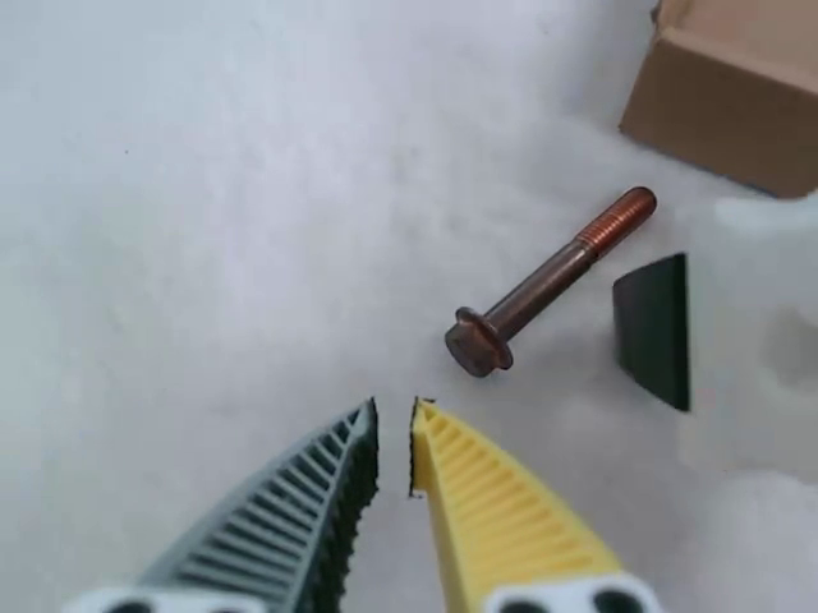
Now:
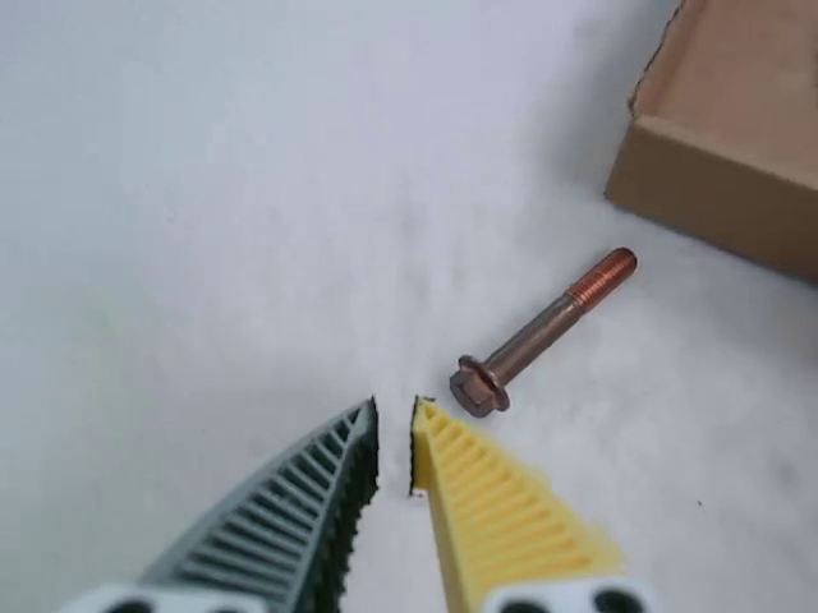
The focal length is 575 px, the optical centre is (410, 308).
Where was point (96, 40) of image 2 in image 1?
out of view
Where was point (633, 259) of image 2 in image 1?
[652, 199]
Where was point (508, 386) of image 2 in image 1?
[511, 341]
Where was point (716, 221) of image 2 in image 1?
[747, 154]
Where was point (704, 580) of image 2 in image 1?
[724, 550]
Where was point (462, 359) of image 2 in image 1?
[459, 312]
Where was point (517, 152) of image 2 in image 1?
[523, 81]
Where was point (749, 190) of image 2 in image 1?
[788, 116]
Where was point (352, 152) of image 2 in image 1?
[338, 83]
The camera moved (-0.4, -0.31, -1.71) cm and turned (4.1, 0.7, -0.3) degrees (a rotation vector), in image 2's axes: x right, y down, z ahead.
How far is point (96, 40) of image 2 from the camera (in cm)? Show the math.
Same point in image 1: out of view, so can't triangulate
Depth ≈ 24.0 cm
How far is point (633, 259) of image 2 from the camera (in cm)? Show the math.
Same point in image 1: (652, 199)
Lens distortion: small
With the camera's turn undone = (652, 199) rotated by (-4.1, -0.7, 0.3) degrees = (642, 243)
Disparity in y = 243 - 259 = -16 px
Pixels from centre = 243 - 308 = -65 px
Depth = (focal length · move down - pixels from centre · move ahead) / disparity = (575 · (-0.31) - (-65) · (-1.71)) / (-16) = (-178.25 - 111.15) / (-16) = -289.4 / (-16) = 18.1 cm
